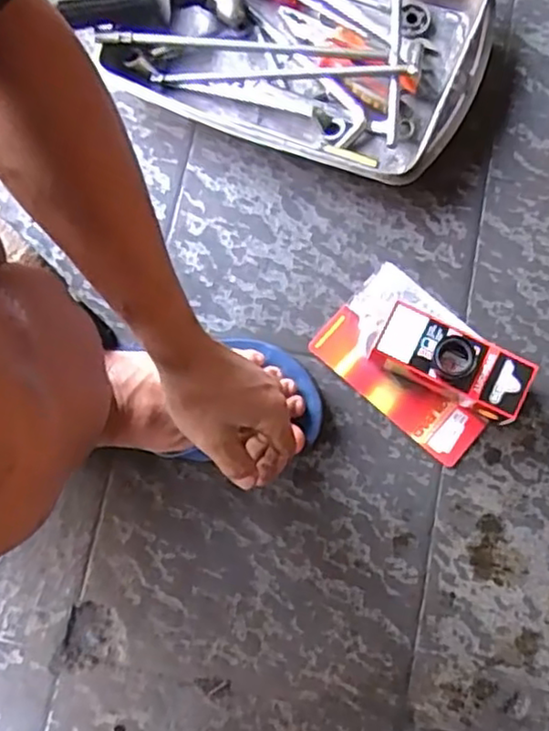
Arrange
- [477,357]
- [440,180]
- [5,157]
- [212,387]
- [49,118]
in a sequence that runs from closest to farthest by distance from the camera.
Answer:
[49,118] < [5,157] < [212,387] < [477,357] < [440,180]

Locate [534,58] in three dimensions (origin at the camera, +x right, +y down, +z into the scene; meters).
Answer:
(0.266, -0.312, 0.664)

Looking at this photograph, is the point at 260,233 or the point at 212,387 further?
the point at 260,233

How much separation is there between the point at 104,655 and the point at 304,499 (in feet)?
0.716

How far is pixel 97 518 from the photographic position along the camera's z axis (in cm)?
62.3

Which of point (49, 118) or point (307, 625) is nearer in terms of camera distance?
point (49, 118)

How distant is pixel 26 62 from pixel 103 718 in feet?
1.666

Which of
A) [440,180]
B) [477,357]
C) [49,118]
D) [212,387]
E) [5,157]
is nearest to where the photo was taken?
[49,118]

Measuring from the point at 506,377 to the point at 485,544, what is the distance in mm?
151

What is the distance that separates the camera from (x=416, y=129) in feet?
2.146

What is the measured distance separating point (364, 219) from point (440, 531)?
30.5cm

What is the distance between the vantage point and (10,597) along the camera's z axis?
2.018 feet

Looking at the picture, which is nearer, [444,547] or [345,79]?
[444,547]

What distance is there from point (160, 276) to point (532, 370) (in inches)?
12.44

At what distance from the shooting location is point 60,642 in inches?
23.76

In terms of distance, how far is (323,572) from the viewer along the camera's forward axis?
0.586 m

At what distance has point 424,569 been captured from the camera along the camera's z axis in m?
0.576

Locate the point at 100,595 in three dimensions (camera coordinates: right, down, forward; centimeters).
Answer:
(-15.1, 20.5, 60.8)

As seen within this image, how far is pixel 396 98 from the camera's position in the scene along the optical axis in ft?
2.131

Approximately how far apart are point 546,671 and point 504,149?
488 millimetres

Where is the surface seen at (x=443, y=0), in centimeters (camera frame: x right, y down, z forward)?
(17.3, -37.0, 67.3)

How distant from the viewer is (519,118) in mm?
654

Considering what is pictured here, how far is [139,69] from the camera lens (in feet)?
2.309
